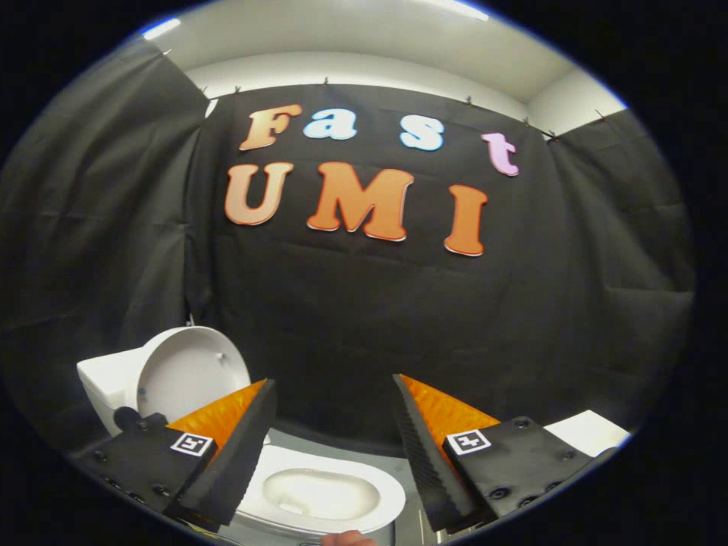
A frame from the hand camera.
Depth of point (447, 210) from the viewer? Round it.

Roughly 99 cm.

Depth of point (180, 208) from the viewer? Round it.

Roughly 99 cm.

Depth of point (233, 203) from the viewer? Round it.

Roughly 108 cm.

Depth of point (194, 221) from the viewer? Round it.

Roughly 107 cm.

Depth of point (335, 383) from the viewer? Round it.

Roughly 105 cm.

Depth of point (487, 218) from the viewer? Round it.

Roughly 97 cm.

